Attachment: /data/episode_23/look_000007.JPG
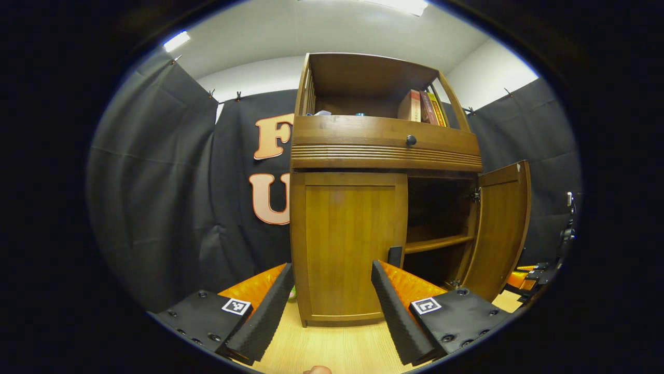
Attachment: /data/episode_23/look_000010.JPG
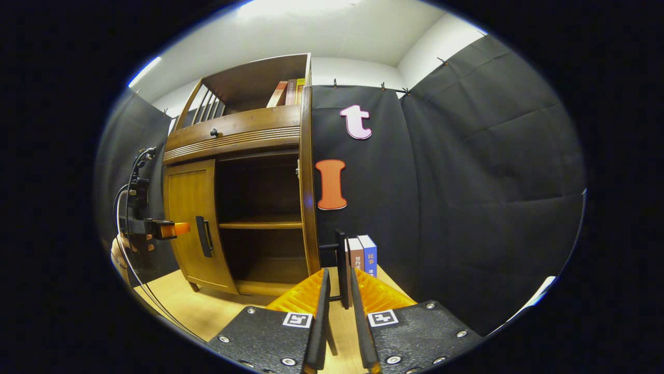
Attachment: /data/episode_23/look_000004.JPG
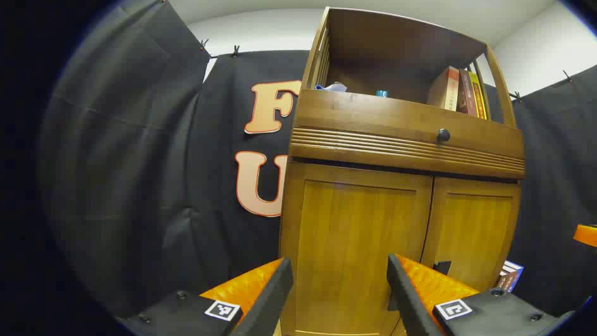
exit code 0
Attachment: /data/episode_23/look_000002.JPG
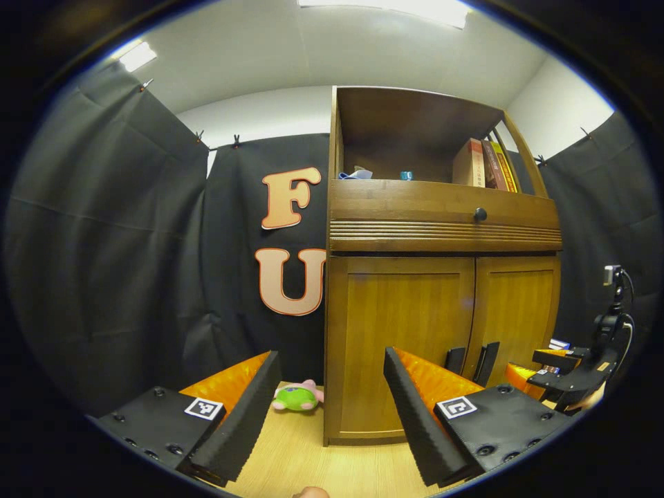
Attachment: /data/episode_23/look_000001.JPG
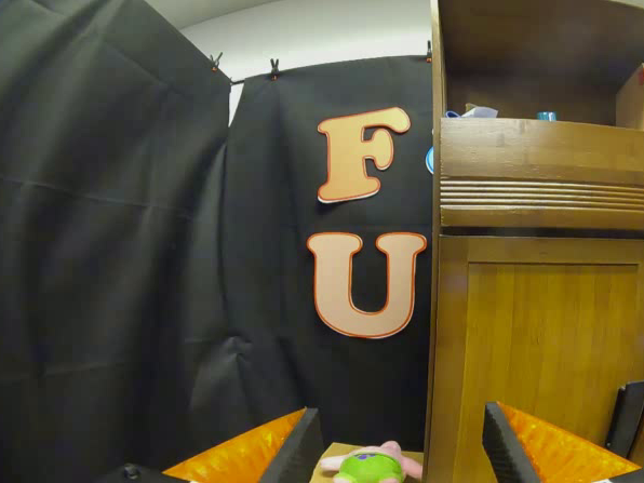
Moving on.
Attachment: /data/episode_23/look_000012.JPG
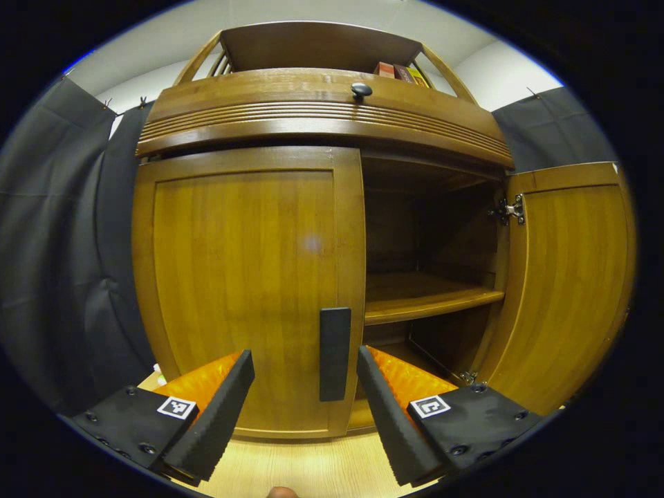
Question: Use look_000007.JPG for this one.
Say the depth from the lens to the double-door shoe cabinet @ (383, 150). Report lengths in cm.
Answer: 37.5 cm.

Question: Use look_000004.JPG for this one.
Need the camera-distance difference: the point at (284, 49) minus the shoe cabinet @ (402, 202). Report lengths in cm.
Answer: 79.3 cm.

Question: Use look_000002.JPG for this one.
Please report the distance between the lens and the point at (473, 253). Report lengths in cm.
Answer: 36.6 cm.

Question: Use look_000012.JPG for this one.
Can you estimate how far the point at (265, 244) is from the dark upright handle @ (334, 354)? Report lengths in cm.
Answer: 16.2 cm.

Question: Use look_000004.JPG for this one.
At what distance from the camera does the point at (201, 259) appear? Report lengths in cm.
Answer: 87.7 cm.

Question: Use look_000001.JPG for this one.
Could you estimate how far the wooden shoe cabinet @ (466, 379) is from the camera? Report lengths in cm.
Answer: 33.4 cm.

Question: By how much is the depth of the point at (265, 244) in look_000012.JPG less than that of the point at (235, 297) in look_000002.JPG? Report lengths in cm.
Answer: 74.5 cm.

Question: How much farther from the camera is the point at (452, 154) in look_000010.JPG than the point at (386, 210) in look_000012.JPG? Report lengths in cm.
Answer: 11.9 cm.

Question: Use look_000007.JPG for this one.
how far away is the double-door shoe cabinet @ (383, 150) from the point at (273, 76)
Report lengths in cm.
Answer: 144.1 cm.

